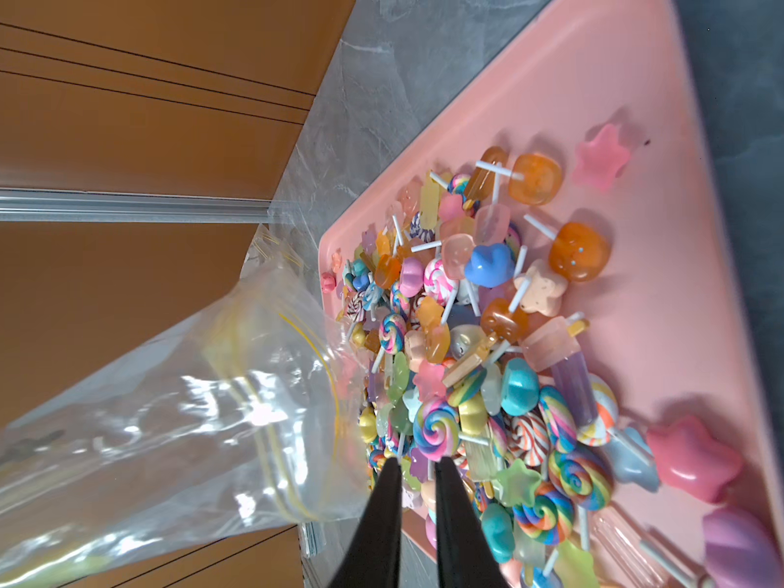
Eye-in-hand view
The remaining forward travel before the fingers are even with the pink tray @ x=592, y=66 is 9.1 centimeters.
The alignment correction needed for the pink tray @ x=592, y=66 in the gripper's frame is 6.8 centimeters right and 10.2 centimeters up.
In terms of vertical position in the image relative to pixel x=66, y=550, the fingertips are further up.
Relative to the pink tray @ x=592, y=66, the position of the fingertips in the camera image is lower.
